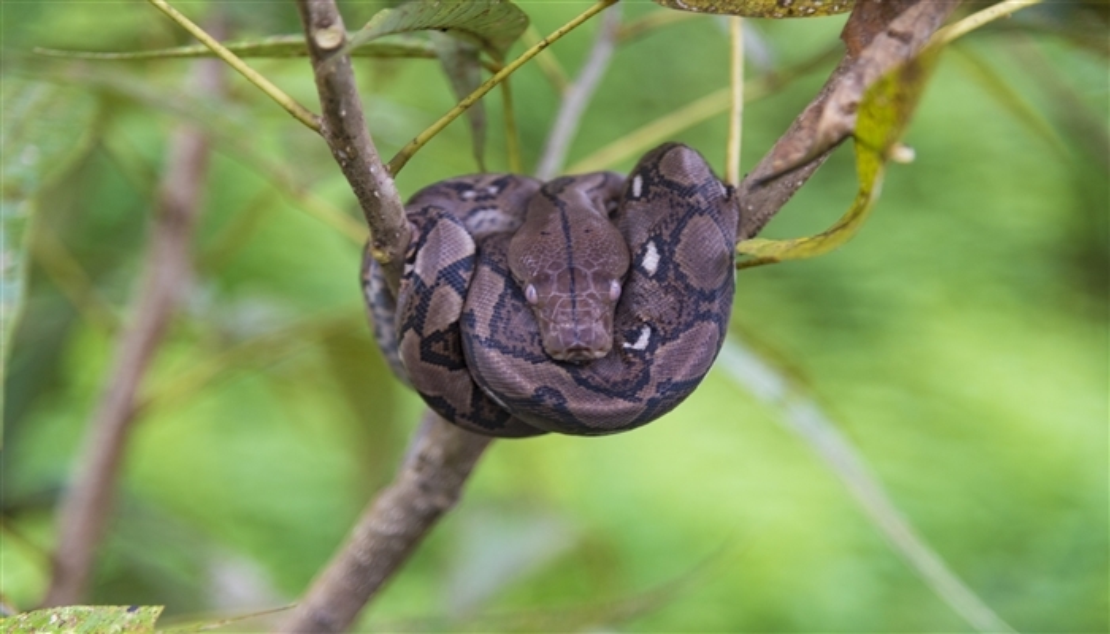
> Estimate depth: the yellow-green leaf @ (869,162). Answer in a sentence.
The distance between the lens and the yellow-green leaf @ (869,162) is 561mm.
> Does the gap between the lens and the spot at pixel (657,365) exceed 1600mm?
Nope.
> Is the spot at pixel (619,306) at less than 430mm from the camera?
Nope.
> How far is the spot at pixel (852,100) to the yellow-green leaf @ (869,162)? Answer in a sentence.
The yellow-green leaf @ (869,162) lies at a distance from the spot at pixel (852,100) of about 25mm.
